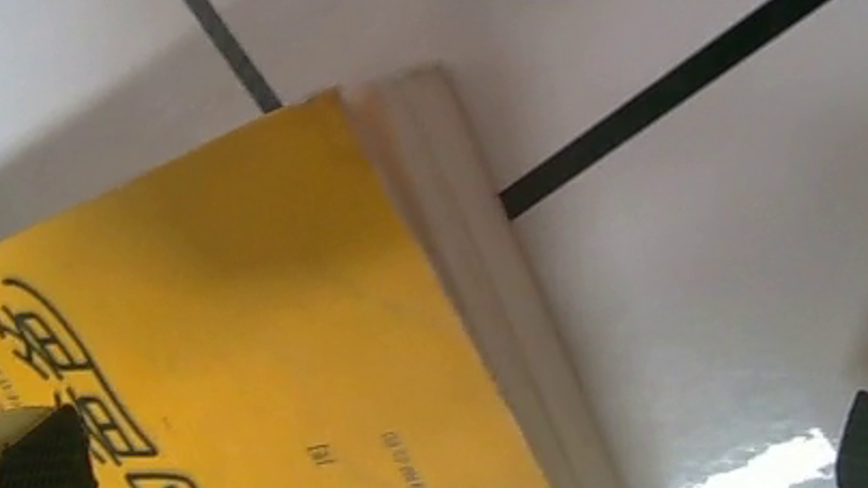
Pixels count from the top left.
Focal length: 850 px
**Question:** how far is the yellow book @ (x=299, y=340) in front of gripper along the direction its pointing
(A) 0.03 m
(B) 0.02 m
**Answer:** B

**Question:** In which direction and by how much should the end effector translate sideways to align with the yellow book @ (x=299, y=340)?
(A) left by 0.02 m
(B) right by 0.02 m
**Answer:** A

